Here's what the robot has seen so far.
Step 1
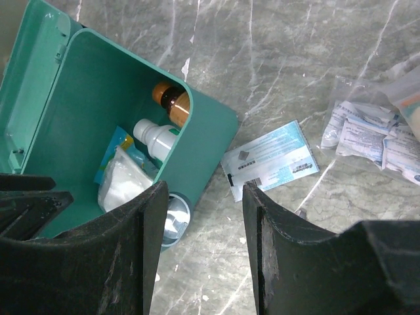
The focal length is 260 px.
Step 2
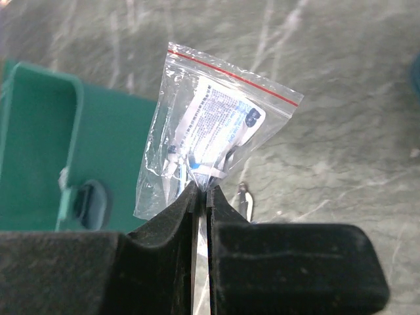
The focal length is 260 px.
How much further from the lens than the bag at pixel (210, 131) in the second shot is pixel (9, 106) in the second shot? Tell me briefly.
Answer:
Estimated 151 mm.
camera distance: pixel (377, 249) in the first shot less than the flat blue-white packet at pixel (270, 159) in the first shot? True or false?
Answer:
true
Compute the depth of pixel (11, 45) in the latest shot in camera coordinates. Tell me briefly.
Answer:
It's 611 mm away.
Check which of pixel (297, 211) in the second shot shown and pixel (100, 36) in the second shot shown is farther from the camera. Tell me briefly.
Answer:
Farther: pixel (100, 36) in the second shot shown
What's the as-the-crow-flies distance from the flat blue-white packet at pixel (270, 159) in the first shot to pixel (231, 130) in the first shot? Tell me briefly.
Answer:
Around 54 mm, point to point.
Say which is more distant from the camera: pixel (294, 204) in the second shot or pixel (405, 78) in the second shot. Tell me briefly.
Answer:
Pixel (294, 204) in the second shot is farther.
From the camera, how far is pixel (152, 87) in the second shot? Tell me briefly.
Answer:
I'd say 343 mm.
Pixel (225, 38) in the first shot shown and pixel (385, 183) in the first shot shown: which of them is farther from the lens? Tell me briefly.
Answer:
Pixel (225, 38) in the first shot shown is more distant.
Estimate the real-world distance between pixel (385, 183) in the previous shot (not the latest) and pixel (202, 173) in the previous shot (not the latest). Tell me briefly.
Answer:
About 181 mm apart.
